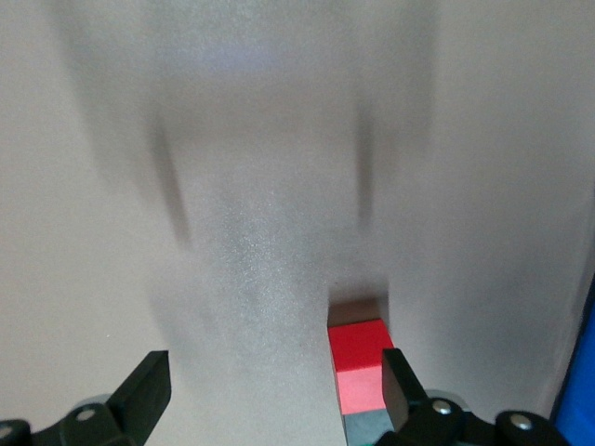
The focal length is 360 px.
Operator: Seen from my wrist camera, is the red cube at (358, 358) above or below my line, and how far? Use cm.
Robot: Down 1.7 centimetres.
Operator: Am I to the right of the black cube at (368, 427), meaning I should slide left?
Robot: No.
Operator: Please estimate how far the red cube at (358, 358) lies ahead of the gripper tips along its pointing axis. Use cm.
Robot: About 3.1 centimetres.
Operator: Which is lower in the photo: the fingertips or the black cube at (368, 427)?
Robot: The black cube at (368, 427).
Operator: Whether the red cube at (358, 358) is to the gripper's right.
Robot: Yes.
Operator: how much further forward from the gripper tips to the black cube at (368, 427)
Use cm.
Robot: About 4.0 centimetres.
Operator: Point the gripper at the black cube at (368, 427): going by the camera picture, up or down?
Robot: Down.
